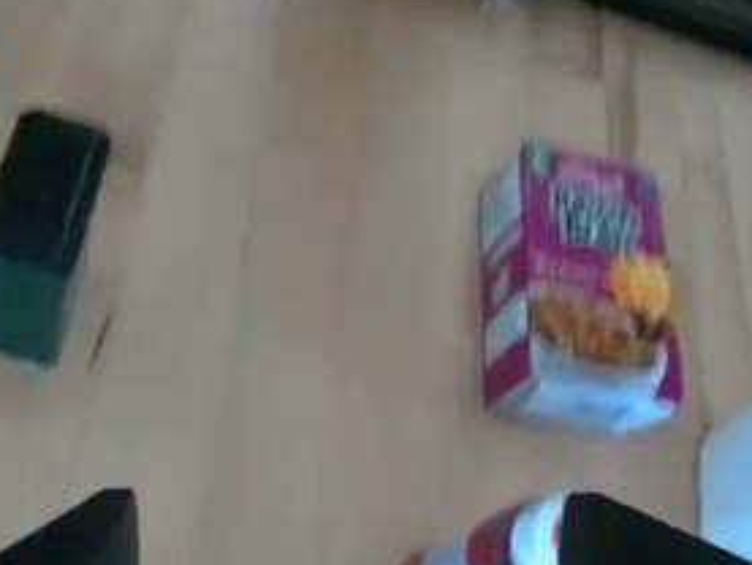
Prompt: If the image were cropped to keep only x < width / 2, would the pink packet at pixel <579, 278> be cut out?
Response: yes

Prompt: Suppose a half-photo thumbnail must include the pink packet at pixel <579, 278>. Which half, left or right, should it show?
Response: right

